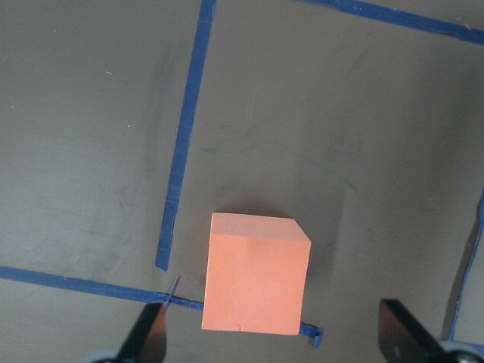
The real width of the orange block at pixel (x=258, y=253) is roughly 2 inches.
